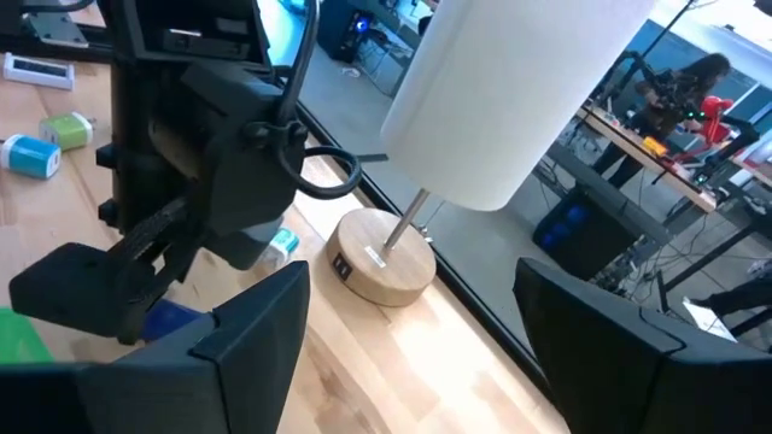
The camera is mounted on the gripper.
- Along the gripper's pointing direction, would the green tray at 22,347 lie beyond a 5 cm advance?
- yes
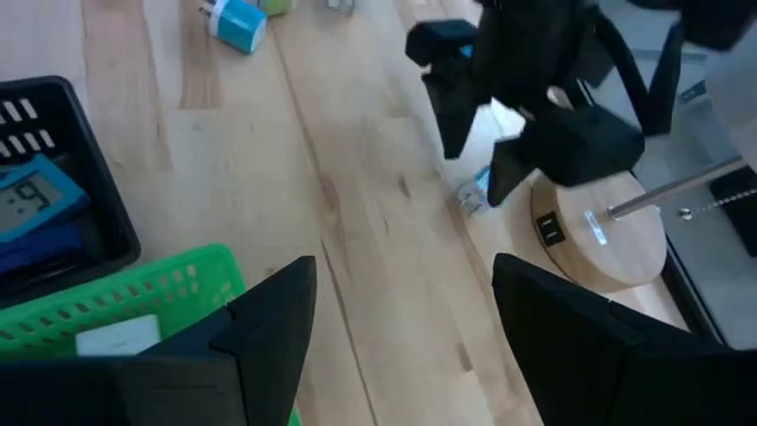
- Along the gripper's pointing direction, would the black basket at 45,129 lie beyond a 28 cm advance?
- no
